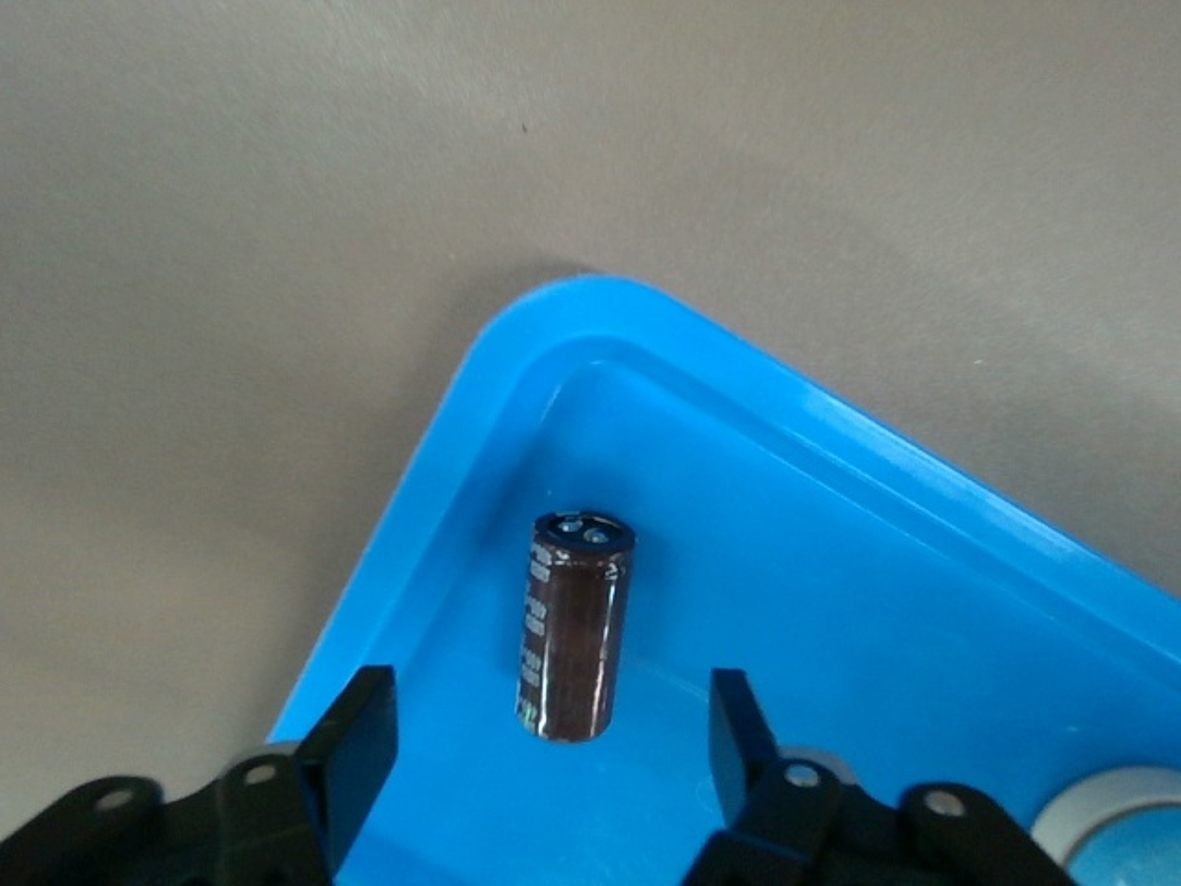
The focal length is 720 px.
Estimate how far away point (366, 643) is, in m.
0.200
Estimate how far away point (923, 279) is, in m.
0.193
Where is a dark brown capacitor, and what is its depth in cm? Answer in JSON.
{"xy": [574, 622], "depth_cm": 19.5}
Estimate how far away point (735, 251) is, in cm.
19.5
